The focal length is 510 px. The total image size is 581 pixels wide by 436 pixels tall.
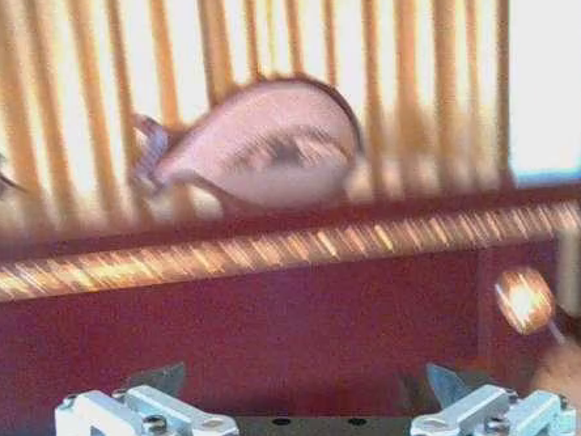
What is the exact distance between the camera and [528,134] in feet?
7.09

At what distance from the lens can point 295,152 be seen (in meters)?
1.72

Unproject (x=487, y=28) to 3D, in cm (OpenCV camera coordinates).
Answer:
(98.3, -94.5, 262.9)

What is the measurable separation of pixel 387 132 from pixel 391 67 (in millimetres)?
317

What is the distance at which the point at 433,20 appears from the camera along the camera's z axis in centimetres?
258.8

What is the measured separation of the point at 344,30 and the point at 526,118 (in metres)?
0.94

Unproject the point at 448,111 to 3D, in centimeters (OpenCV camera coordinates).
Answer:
(80.7, -54.1, 267.3)

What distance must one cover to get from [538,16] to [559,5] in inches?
5.26

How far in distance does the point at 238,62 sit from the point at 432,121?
1.01 m

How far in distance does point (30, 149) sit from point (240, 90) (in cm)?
109.1

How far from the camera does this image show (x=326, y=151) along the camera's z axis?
5.718 ft

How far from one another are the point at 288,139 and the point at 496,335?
4.351ft

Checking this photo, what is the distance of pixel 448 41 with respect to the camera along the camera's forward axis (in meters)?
2.62

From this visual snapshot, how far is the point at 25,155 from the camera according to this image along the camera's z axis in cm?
235.0

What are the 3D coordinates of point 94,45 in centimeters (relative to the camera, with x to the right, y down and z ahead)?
(-87.7, -77.4, 233.1)

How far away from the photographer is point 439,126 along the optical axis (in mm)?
2660

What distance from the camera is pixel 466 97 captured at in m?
2.67

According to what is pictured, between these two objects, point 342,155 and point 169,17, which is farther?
point 169,17

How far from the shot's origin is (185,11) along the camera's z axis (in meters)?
2.35

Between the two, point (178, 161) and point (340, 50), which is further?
point (340, 50)

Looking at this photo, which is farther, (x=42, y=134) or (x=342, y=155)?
(x=42, y=134)
